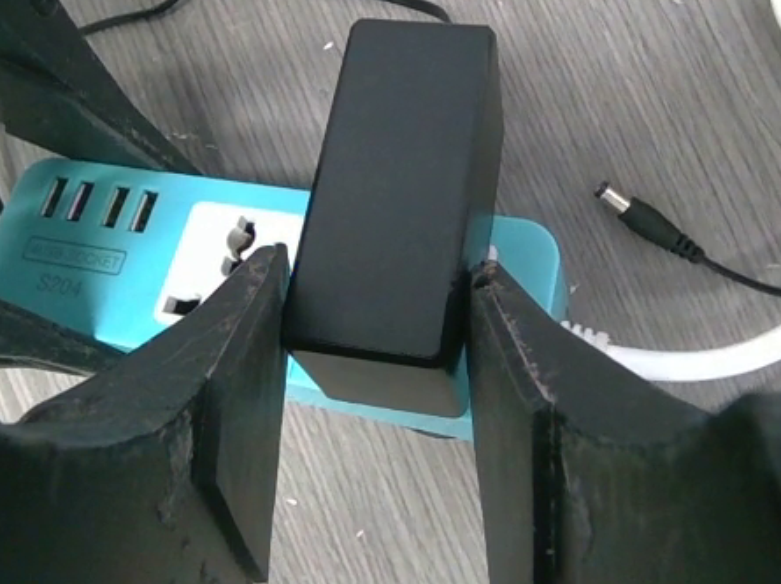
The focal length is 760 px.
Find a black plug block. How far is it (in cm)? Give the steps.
Pixel: (395, 234)
Edge pixels: (368, 403), (424, 23)
Size in pixels = √((424 − 368)² + (403 − 23)²) = 384 px
Actual size ≈ 7.3 cm
Depth = focal length × actual size ÷ size in pixels = 760 × 7.3 ÷ 384 = 14.4 cm
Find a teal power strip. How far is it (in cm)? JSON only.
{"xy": [95, 256], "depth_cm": 20.1}
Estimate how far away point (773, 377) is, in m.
0.21
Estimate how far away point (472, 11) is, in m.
0.23
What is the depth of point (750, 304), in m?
0.21
